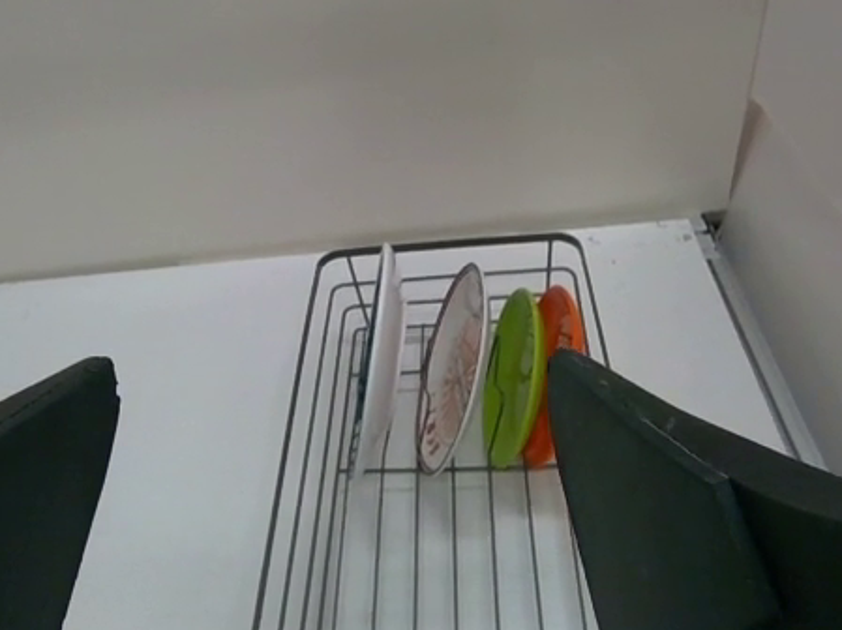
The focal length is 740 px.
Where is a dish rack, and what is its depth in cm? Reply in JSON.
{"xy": [417, 593], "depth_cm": 57.3}
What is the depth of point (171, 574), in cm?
62.6
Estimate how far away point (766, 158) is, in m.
0.728
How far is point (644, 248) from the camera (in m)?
0.811
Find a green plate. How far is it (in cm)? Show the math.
Location: (516, 351)
Opposite edges: (504, 465), (526, 288)
Size in the image = √((526 − 504)² + (465 − 288)²) = 178 px
Real size ≈ 14.1 cm
Depth = focal length × real size ÷ size in the image = 740 × 14.1 ÷ 178 = 58.6 cm
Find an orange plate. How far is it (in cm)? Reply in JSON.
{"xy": [559, 312], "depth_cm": 57.8}
